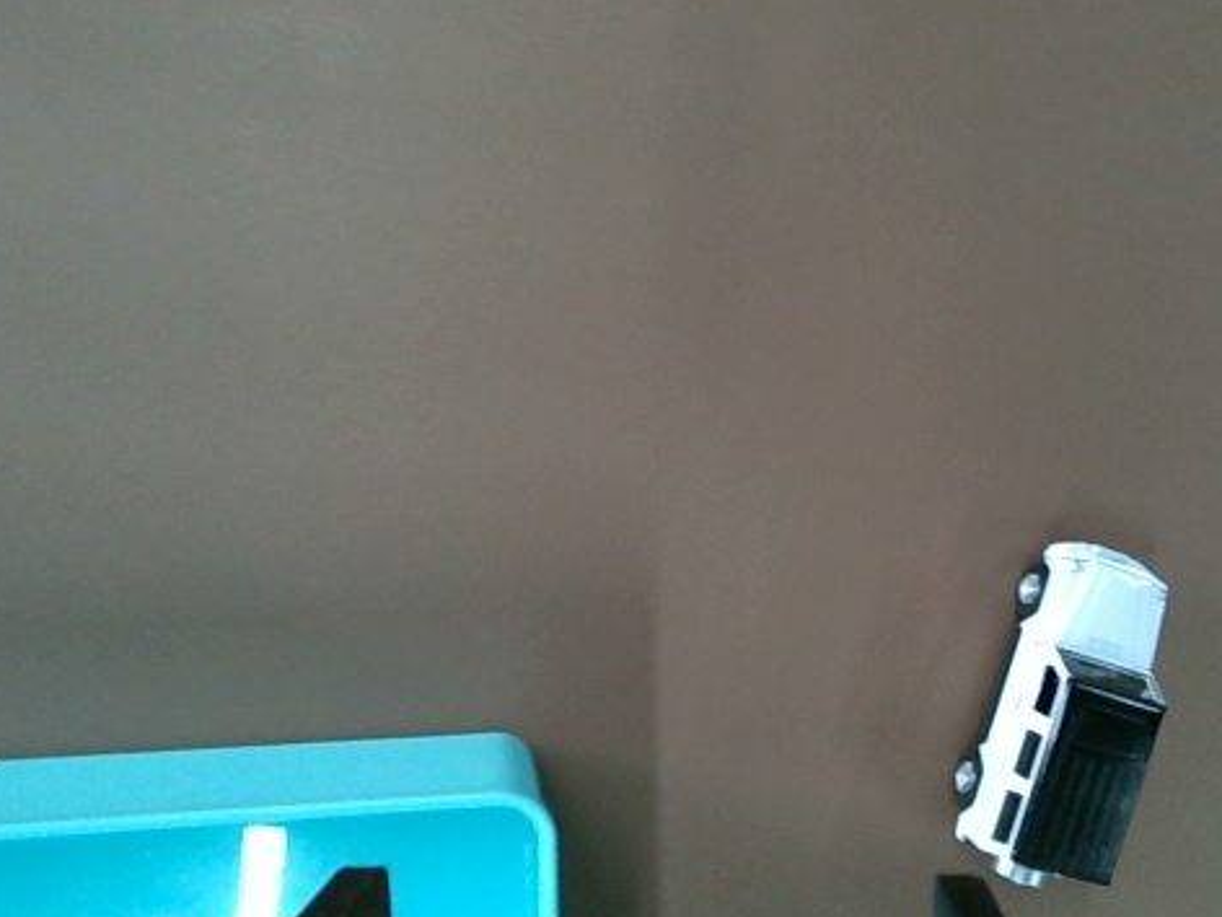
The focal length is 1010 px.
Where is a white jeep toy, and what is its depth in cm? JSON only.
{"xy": [1049, 783], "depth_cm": 35.9}
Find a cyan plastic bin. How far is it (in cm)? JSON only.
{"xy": [76, 887], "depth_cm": 35.3}
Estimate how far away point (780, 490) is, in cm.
38.8
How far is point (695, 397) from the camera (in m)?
0.380
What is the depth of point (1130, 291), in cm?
40.7
